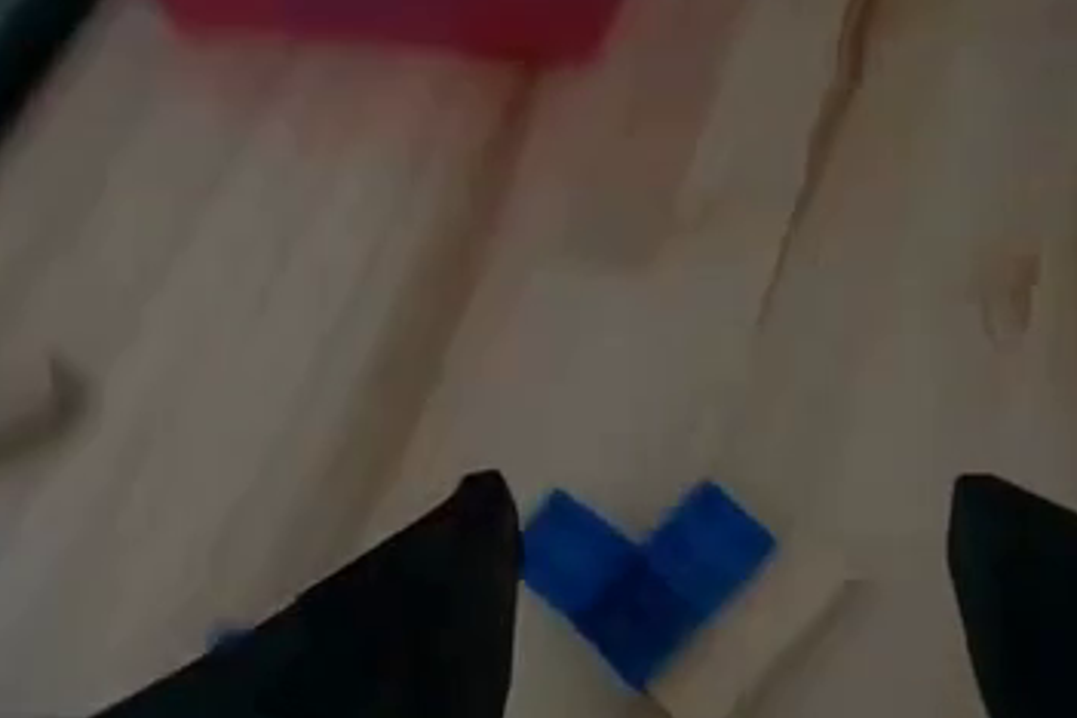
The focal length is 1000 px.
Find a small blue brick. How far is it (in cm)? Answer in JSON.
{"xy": [581, 550], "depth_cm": 32.2}
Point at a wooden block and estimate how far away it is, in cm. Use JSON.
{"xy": [29, 403], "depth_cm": 40.5}
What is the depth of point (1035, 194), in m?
0.373
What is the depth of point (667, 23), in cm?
44.2
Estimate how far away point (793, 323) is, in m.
0.367
